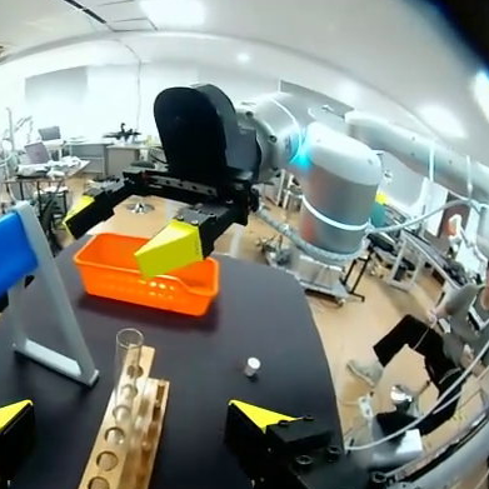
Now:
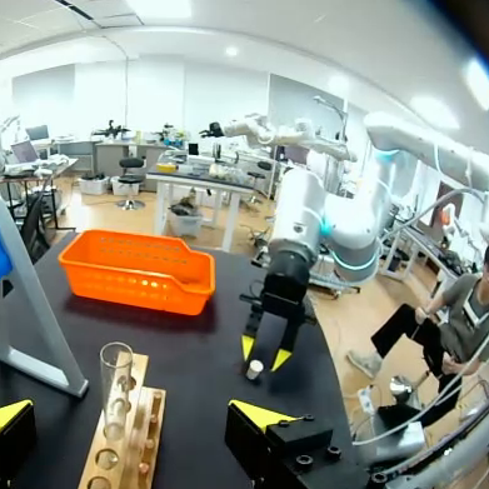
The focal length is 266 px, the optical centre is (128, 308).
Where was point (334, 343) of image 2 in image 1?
[335, 350]
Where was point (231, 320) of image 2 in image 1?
[234, 321]
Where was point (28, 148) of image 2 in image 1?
[41, 149]
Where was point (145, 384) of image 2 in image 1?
[151, 376]
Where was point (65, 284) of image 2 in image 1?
[79, 283]
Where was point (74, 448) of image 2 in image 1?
[84, 430]
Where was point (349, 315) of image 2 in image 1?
[353, 324]
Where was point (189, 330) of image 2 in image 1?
[194, 329]
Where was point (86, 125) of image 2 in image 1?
[98, 127]
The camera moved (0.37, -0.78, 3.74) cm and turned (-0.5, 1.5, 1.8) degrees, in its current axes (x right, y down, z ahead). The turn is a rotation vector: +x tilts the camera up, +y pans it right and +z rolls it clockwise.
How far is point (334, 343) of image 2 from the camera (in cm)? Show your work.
Match in image 1: (335, 350)
Lens distortion: too large to triangulate
Depth by eye ≈ 141.4 cm
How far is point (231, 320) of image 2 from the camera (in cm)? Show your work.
Match in image 1: (234, 321)
Lens distortion: too large to triangulate
Depth by eye ≈ 48.9 cm
